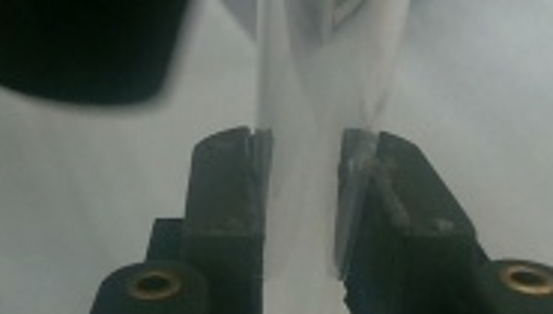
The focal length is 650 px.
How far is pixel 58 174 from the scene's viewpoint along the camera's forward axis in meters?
0.227

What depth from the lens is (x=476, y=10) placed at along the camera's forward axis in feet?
0.855

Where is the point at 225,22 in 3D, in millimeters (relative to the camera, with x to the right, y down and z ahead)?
(-21, -54, 266)

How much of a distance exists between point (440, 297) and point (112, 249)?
0.149 metres

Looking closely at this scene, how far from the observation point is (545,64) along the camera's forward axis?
24.1 cm

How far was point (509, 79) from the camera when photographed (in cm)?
23.9

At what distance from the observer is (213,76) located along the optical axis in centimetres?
25.0

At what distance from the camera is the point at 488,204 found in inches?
8.19

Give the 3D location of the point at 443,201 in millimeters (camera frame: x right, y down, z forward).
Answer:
(21, 6, 81)

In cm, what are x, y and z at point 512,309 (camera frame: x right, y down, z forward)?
(2.5, 1.6, 6.9)

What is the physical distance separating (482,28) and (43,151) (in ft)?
0.563

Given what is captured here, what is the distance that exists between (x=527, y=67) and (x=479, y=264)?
18.3cm

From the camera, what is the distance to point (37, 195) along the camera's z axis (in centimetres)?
22.2

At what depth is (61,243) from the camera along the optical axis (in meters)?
0.210

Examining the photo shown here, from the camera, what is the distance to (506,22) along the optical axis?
256mm

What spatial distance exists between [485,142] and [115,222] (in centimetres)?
12.7

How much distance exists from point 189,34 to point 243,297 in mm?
201
